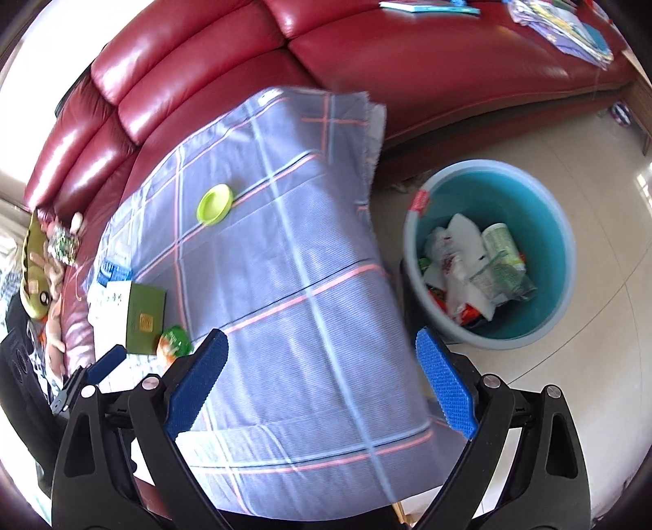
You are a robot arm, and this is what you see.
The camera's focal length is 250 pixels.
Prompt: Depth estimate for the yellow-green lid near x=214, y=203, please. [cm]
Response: 31.4

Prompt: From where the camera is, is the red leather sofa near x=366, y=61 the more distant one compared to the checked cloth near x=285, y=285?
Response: yep

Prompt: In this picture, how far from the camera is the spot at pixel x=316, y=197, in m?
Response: 0.259

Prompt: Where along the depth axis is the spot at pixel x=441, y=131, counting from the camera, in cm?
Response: 46.0

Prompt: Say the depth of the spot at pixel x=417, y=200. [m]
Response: 0.275

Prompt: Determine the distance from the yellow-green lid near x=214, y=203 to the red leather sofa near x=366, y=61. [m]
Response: 0.440

